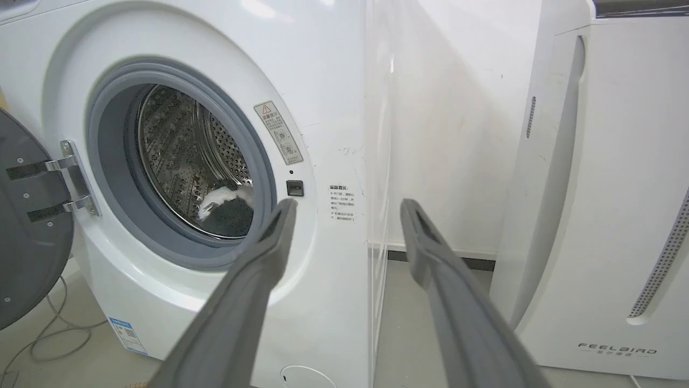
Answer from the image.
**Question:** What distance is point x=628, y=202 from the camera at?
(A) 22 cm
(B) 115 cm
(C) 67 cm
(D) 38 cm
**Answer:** (D) 38 cm

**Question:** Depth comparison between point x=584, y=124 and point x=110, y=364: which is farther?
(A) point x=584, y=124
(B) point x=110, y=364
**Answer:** (B) point x=110, y=364

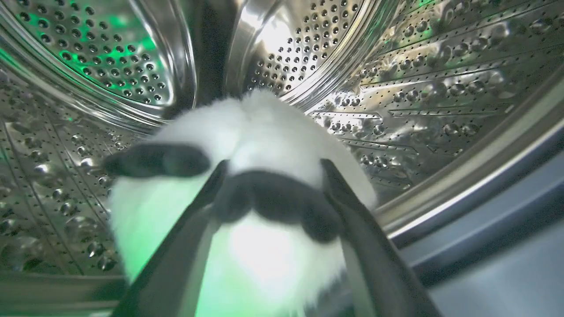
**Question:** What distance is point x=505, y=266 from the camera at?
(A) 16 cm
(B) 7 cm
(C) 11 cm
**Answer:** (C) 11 cm

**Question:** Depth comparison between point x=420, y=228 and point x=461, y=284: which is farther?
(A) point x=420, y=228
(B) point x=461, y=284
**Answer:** (A) point x=420, y=228

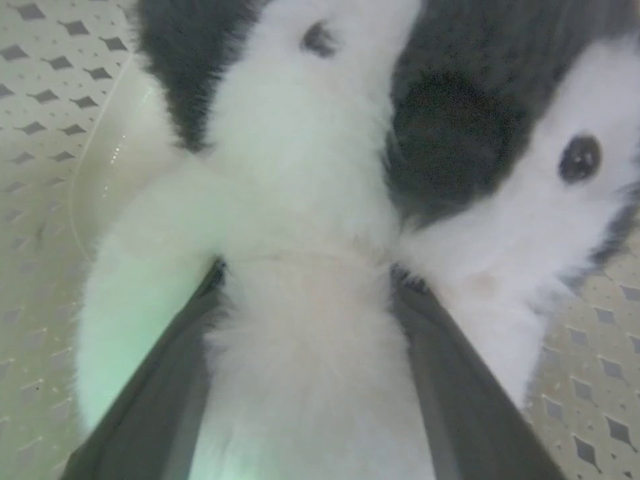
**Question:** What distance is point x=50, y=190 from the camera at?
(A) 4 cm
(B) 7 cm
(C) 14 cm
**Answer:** (C) 14 cm

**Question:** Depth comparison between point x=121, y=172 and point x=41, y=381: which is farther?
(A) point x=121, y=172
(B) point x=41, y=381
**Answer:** (A) point x=121, y=172

